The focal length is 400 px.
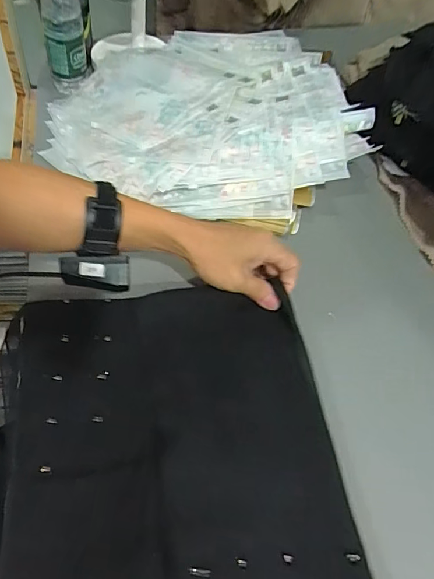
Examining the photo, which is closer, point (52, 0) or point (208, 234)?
point (208, 234)

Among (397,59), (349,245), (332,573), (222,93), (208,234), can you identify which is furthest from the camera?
(397,59)

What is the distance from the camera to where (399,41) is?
0.74m

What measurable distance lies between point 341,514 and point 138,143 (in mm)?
513

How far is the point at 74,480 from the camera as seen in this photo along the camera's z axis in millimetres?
325

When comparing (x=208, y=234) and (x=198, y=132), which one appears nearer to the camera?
(x=208, y=234)

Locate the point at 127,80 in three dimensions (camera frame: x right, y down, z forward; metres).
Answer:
(-0.158, -0.317, 0.694)

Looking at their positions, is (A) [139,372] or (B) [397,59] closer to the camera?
(A) [139,372]

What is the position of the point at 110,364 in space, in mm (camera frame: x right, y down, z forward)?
(-118, 85, 410)

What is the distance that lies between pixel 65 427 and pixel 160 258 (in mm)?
243

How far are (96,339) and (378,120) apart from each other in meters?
0.49

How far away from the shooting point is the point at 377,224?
23.74 inches

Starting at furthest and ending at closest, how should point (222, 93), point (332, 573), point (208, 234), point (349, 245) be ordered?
1. point (222, 93)
2. point (349, 245)
3. point (208, 234)
4. point (332, 573)

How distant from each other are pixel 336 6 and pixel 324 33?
42 millimetres

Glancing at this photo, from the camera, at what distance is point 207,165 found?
56.2cm

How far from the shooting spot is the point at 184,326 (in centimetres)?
43.3

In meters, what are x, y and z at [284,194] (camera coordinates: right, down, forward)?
(0.072, -0.106, 0.562)

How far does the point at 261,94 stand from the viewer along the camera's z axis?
0.66 metres

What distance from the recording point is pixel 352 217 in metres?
0.61

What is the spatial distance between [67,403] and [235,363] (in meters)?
0.18

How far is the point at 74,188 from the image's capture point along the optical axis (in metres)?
0.38

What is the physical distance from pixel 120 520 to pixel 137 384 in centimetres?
13.4

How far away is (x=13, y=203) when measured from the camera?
1.167 feet
